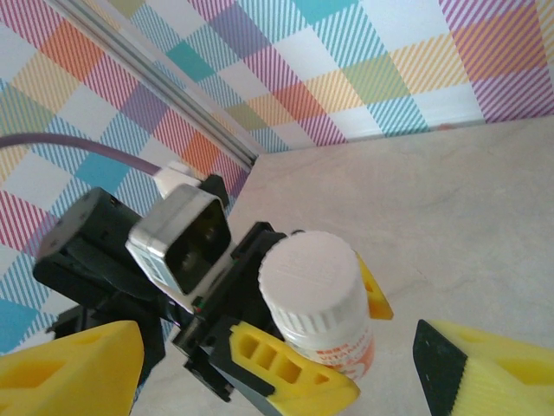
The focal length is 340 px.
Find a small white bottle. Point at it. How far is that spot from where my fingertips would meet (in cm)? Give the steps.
Where the fingertips would meet: at (278, 337), depth ~ 9.3 cm
Small white bottle: at (312, 289), depth ~ 12.9 cm
Forward = object depth - fingertip depth = 12.9 - 9.3 = 3.6 cm
Right of the fingertips ~ 1.4 cm
Down from the fingertips ~ -0.4 cm
Total distance = sqrt(forward**2 + right**2 + down**2) = sqrt(3.6**2 + 1.4**2 + (-0.4)**2) = 3.9 cm
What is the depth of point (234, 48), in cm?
63.0
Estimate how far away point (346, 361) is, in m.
0.15
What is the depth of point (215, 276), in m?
0.21
